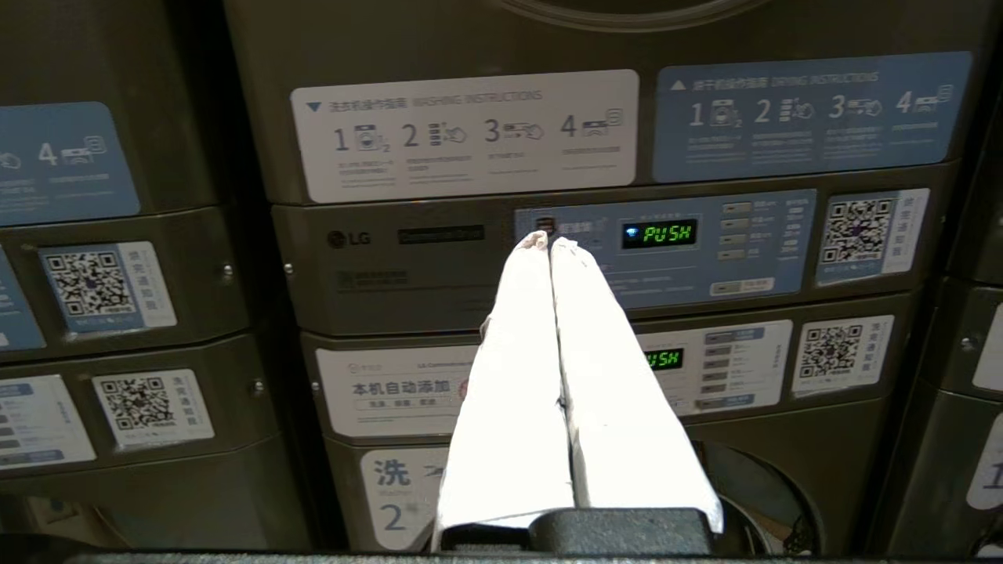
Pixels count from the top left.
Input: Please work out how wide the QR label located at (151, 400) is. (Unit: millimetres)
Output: 100 millimetres
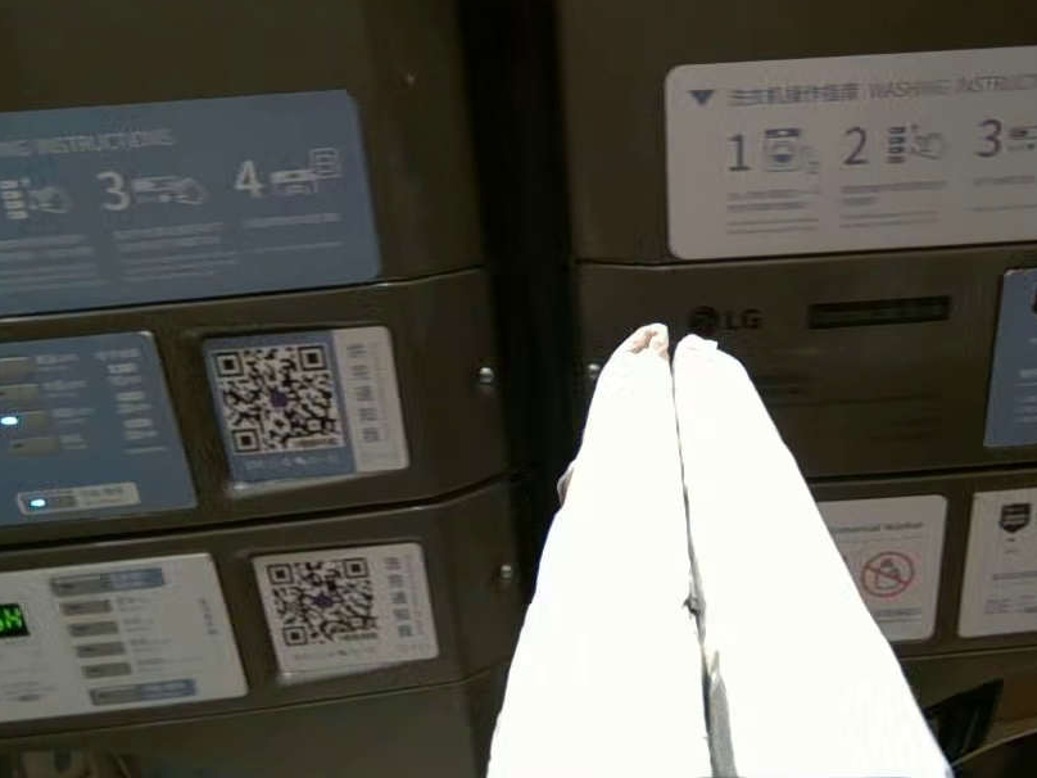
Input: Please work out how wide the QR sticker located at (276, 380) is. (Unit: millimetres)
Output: 64 millimetres
